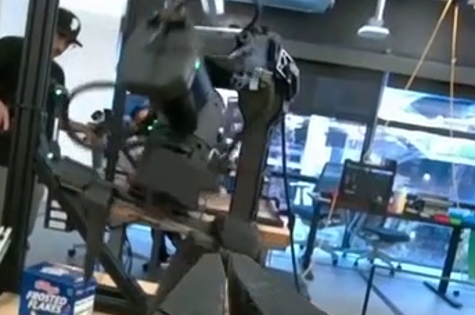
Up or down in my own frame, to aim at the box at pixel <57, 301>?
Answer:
down
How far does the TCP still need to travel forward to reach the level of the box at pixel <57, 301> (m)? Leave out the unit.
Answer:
0.326
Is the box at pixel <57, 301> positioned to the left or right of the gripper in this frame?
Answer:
left
